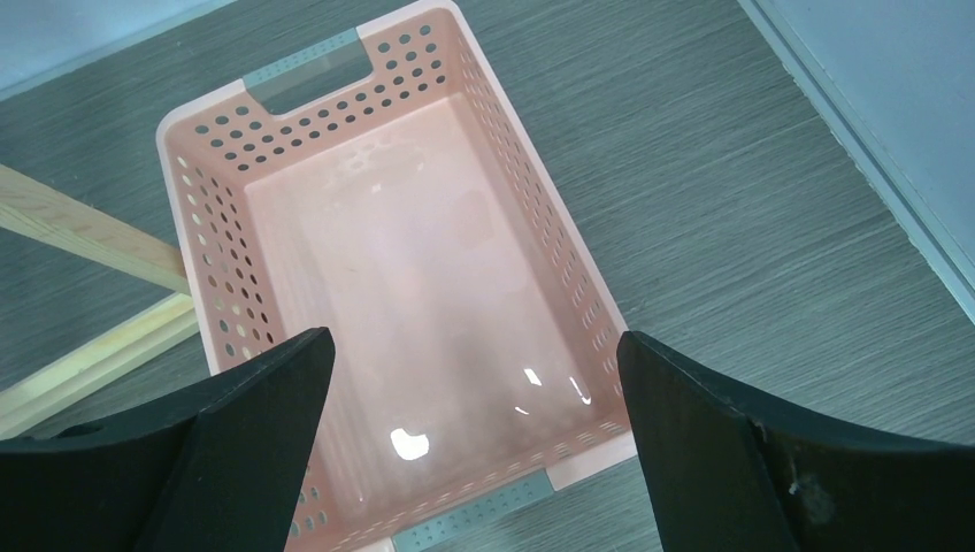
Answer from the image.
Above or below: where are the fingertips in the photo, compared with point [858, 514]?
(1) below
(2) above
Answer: (2)
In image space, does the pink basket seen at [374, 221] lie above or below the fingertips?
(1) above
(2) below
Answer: (1)
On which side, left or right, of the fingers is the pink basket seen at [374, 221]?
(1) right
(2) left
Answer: (2)
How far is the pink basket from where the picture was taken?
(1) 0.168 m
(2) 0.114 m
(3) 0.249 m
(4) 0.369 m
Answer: (4)
